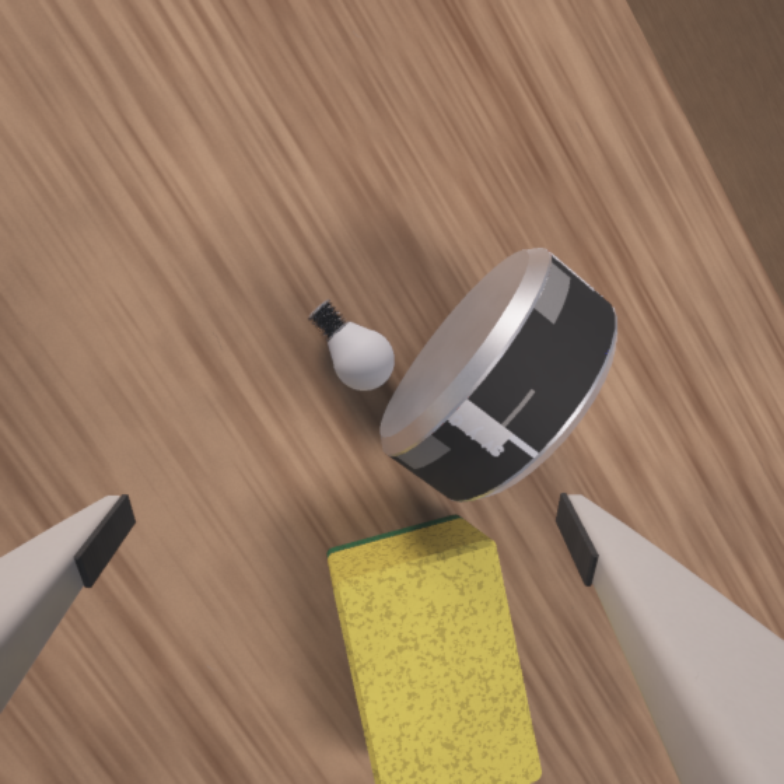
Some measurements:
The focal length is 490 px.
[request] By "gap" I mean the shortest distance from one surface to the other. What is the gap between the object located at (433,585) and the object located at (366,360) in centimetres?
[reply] 6.0 centimeters
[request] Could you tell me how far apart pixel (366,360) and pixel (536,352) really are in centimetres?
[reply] 7.1 centimeters
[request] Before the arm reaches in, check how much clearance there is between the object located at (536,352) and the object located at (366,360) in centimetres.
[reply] 0.6 centimeters
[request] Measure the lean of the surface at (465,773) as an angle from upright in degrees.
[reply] 90 degrees
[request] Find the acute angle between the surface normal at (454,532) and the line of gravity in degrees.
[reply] 90 degrees
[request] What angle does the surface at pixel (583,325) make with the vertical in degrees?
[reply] 67 degrees
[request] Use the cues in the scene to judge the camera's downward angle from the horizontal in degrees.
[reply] 79 degrees
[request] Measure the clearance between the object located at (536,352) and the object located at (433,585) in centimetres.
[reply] 1.9 centimeters
